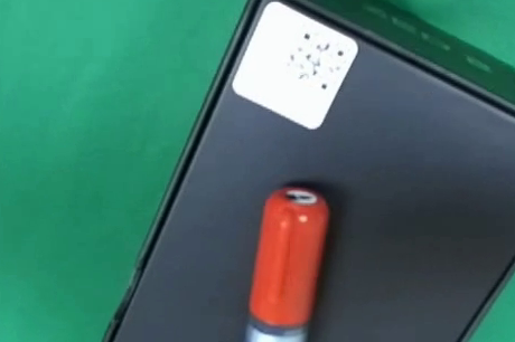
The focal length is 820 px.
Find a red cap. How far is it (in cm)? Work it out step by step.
Pixel: (295, 210)
Edge pixels: (277, 327), (300, 188)
Apparent size = sqrt((300 - 277)^2 + (327 - 188)^2) = 141 px
True size: about 4.1 cm
Depth = focal length * true size / apparent size = 820 * 4.1 / 141 = 23.8 cm
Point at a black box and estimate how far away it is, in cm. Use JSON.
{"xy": [365, 110], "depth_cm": 21.7}
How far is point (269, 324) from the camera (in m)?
0.239
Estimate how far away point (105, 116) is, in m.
0.298
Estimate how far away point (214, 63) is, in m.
0.288
